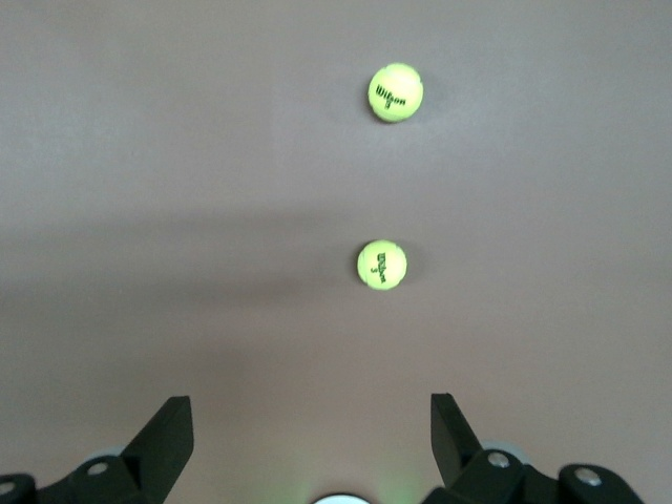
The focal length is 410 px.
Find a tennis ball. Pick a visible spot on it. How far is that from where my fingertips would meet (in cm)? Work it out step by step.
Where the fingertips would meet: at (311, 401), depth ≈ 16.4 cm
Tennis ball: at (395, 88), depth ≈ 50.0 cm
Ahead = object depth − fingertip depth = 50.0 − 16.4 = 33.6 cm
Right of the fingertips ≈ 8.1 cm
Down from the fingertips ≈ -26.3 cm
Total distance = √(ahead² + right² + down²) = √(33.6² + 8.1² + (-26.3)²) = 43.4 cm
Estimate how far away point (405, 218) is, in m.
0.59
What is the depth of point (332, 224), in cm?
59.8
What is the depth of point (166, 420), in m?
0.13
